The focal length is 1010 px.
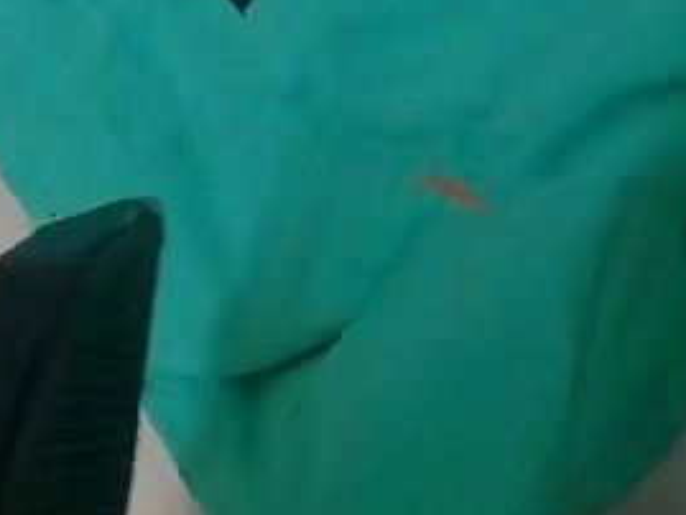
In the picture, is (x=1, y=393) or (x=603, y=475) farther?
(x=603, y=475)

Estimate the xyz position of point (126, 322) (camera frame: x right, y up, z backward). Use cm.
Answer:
(-1.9, -0.6, -9.0)

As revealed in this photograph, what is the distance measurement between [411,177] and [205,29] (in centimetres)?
4.6

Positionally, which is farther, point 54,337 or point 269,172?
point 269,172

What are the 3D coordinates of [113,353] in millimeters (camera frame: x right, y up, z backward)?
(-19, -8, -86)

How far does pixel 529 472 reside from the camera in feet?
0.315

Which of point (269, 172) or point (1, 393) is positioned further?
point (269, 172)

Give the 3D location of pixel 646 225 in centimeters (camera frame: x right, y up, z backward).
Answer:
(3.0, 0.3, -9.9)

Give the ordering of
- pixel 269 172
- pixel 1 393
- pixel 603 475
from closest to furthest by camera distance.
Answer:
pixel 1 393 < pixel 603 475 < pixel 269 172

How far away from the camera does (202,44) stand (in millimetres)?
146

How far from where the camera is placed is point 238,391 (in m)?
0.128

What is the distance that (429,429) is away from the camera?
0.101 m

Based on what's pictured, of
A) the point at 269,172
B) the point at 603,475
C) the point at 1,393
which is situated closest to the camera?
the point at 1,393

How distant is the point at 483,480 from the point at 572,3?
0.054 m

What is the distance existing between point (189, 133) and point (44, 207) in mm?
26

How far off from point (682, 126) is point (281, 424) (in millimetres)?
56

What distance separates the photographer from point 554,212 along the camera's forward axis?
103 millimetres

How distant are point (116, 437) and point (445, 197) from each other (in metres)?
0.048

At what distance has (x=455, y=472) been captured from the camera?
0.099m

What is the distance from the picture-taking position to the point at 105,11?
15.7 centimetres

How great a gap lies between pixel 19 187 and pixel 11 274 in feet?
0.252

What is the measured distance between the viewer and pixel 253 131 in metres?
0.137

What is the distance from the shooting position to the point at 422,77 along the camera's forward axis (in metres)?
0.123
